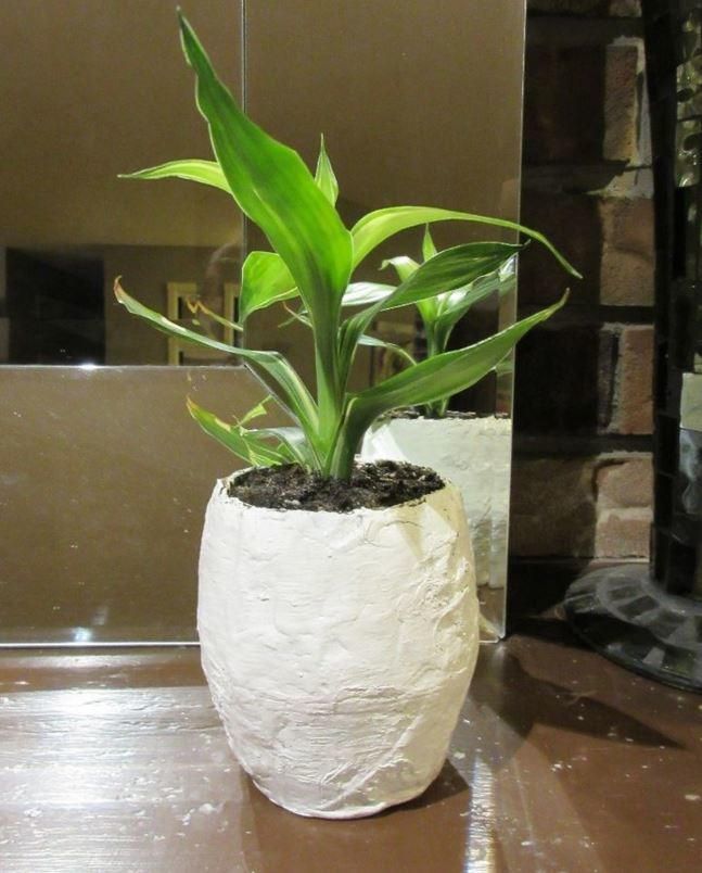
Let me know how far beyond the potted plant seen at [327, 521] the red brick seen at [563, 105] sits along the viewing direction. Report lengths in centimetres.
around 28.7 centimetres
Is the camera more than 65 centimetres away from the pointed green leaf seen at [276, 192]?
nope
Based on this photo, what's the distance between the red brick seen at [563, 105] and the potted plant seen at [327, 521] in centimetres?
around 40.0 centimetres
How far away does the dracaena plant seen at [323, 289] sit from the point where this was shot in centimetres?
around 48.3 centimetres
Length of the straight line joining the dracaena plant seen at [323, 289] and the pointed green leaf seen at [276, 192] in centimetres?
around 4.9 centimetres
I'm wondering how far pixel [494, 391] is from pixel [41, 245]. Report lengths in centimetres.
around 26.3 centimetres
